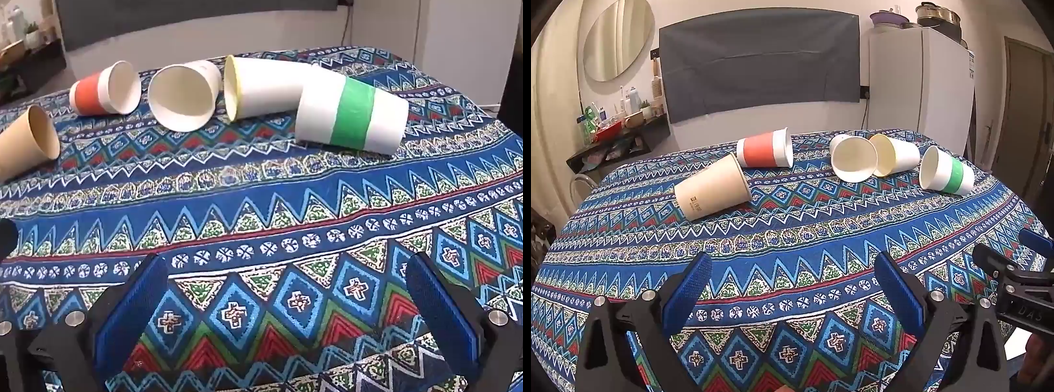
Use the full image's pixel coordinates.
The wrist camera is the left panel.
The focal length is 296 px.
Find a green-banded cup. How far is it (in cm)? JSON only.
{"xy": [351, 120], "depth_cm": 23.4}
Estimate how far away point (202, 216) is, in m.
0.21
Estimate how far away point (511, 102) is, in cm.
143.4
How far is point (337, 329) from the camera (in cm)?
13.8
